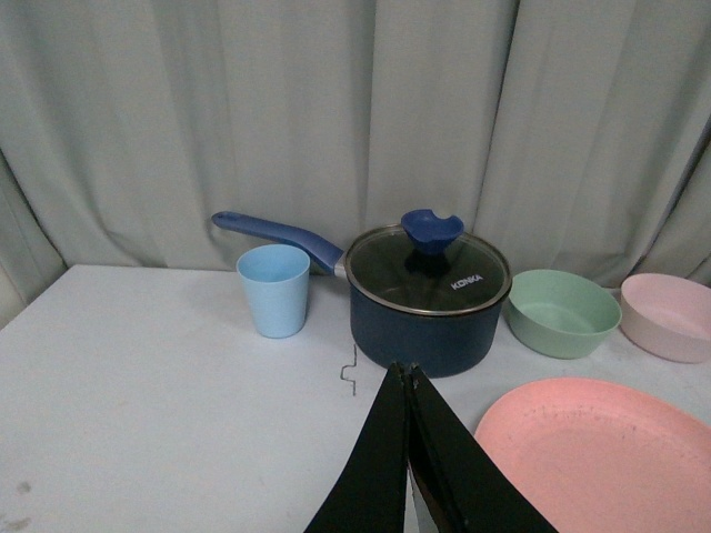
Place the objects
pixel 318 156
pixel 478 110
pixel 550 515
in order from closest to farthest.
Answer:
1. pixel 550 515
2. pixel 478 110
3. pixel 318 156

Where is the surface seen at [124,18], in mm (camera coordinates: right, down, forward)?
(-210, -232, 400)

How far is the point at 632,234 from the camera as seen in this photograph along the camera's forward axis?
1.718ft

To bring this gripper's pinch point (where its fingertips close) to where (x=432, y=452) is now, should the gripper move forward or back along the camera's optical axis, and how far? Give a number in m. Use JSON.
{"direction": "back", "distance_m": 0.030}

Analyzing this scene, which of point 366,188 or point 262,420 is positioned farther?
point 366,188

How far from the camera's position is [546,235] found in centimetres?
52.5

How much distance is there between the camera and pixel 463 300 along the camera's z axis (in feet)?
1.338

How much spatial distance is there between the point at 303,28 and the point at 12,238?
41.0 centimetres

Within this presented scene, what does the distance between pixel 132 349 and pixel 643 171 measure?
592 millimetres

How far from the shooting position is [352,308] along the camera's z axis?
472 mm

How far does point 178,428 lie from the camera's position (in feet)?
1.304

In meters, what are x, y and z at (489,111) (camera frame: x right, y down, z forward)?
(0.134, -0.162, 0.442)

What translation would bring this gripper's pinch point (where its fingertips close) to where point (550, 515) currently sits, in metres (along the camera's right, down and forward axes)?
(0.134, 0.157, 0.221)

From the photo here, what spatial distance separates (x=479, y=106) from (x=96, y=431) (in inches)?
18.55

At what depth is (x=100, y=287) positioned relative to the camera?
1.870ft

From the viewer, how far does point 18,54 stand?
16.64 inches

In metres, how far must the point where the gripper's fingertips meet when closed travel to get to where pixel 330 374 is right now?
0.363

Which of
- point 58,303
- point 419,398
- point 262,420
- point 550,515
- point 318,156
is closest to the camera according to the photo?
point 419,398

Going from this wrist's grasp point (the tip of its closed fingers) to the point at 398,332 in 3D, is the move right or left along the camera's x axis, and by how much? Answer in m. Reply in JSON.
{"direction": "right", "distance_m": 0.031}

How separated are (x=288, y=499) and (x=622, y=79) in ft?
1.594

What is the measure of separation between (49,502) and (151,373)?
0.137 metres

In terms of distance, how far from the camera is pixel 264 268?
0.496m

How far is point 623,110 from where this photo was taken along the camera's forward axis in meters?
0.444

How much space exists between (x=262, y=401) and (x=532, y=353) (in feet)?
0.951

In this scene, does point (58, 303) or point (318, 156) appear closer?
point (318, 156)

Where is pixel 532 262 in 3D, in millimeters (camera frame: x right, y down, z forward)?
(221, -13, 553)

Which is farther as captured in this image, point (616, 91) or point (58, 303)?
point (58, 303)
